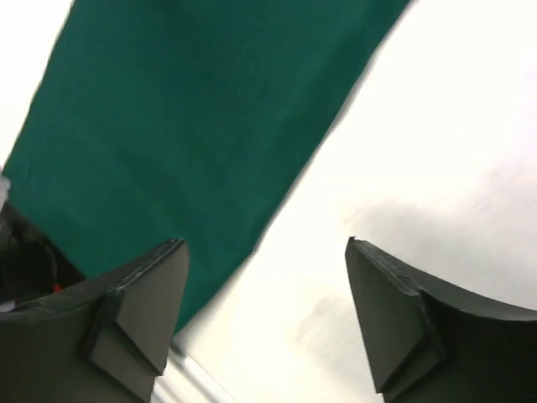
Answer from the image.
The green cloth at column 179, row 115 appears at a camera distance of 30.6 cm.
The left/right gap between the gripper fingers and the green cloth measures 7.8 cm to the left.
